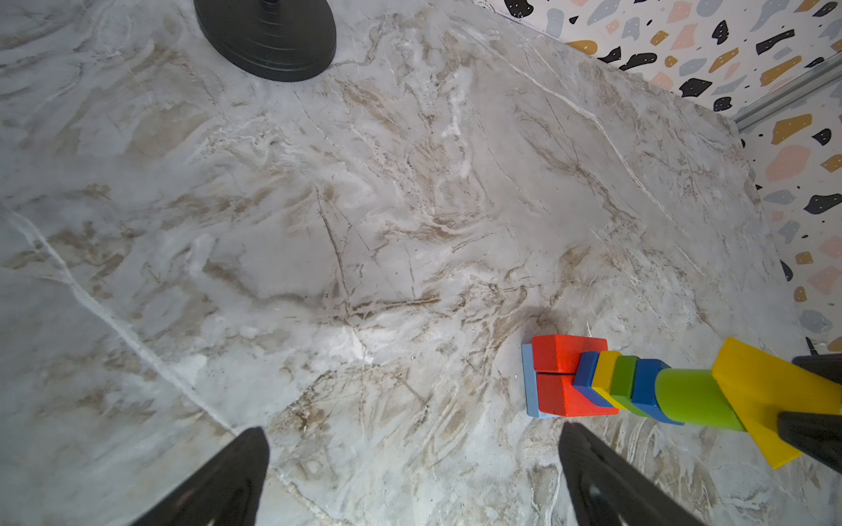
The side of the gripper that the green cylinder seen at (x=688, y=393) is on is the right.
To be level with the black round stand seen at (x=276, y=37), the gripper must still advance 25.5 cm.
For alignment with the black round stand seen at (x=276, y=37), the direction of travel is left.
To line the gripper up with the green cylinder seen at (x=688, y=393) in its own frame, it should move 16.0 cm right and 4.6 cm down.
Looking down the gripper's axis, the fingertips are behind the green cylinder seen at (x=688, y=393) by 6.2 cm.
